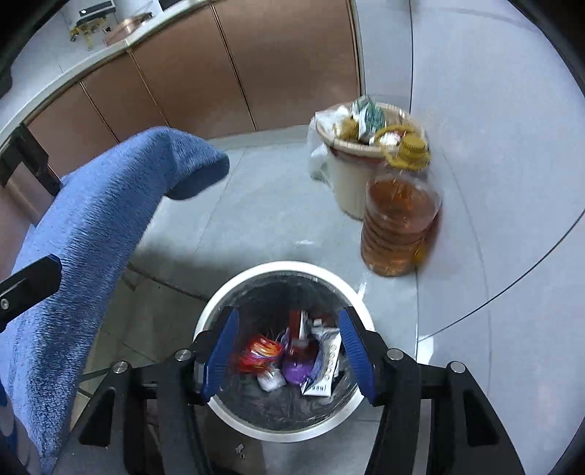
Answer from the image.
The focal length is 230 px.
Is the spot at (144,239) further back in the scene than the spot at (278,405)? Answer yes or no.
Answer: Yes.
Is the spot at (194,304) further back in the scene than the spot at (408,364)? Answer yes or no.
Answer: Yes.
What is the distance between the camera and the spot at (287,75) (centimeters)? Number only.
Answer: 63.5
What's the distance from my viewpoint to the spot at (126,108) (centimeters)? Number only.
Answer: 61.1
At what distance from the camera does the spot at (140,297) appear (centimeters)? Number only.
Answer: 66.6
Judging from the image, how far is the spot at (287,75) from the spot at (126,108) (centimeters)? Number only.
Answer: 68.6
